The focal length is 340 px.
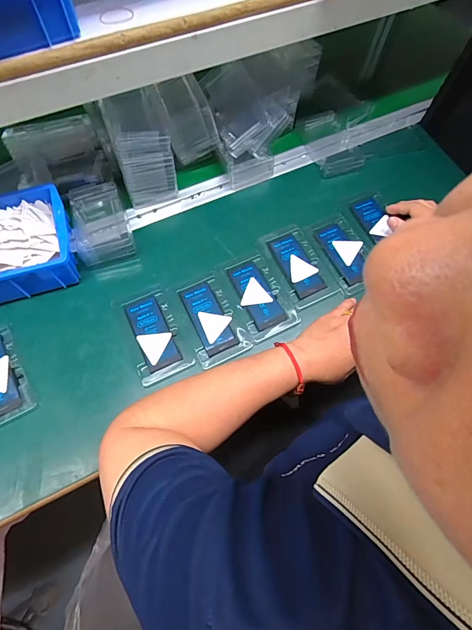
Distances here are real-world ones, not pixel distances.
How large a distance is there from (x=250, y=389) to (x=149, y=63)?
374 mm

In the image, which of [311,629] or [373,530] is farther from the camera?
[373,530]

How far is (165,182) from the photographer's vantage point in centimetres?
51.4

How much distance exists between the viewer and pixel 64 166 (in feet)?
1.77

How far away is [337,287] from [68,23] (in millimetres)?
417

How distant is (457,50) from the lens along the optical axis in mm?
911

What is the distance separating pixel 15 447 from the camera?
40.2cm

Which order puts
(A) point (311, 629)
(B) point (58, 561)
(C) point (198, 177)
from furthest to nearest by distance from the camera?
(B) point (58, 561), (C) point (198, 177), (A) point (311, 629)

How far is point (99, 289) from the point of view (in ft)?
1.57

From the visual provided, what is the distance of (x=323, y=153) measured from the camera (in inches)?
23.51

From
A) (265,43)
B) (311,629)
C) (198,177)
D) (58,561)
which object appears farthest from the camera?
(58,561)

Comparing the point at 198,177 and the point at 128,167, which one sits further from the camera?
the point at 198,177

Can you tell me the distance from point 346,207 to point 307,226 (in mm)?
77

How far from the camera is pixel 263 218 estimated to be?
53.2 centimetres

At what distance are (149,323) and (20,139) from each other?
0.33 m

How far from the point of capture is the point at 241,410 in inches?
14.87

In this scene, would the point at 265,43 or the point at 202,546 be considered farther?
the point at 265,43

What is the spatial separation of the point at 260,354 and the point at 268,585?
0.911ft

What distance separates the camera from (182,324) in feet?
1.51

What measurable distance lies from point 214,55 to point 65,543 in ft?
4.14

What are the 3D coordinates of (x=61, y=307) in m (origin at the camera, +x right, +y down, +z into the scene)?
(-0.238, -0.010, 0.466)

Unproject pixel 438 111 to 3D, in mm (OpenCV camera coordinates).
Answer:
(353, -355, 596)

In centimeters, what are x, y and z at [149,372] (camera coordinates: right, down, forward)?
(-11.1, 7.4, 43.6)
